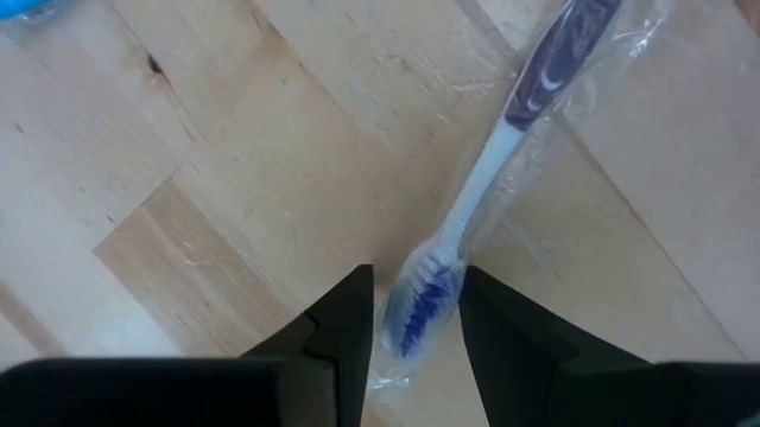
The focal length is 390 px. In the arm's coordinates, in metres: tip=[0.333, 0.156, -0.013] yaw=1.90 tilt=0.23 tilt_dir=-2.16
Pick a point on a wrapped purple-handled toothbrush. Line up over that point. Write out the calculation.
Wrapped purple-handled toothbrush: at (475, 202)
Going straight down, the gripper lands at: (416, 280)
Gap right in the image ~ 0.015 m
Gap up in the image ~ 0.023 m
Image right, in the arm's axes = (cos(yaw), sin(yaw)) = (cos(1.90), sin(1.90)) = (-0.323, 0.946)
Image up, in the arm's axes = (-sin(yaw), cos(yaw)) = (-0.946, -0.323)
Move = gap right * image right + gap up * image up = 0.015 * (-0.323, 0.946) + 0.023 * (-0.946, -0.323) = (-0.027, 0.007) m
Goal = tip + move = (0.333, 0.156) + (-0.027, 0.007) = (0.306, 0.163) m
Length of the move = sqrt((-0.027)**2 + 0.007**2) = 0.028 m
Lined up before the move (within 0.02 m)? 0.028 >= 0.02, so no
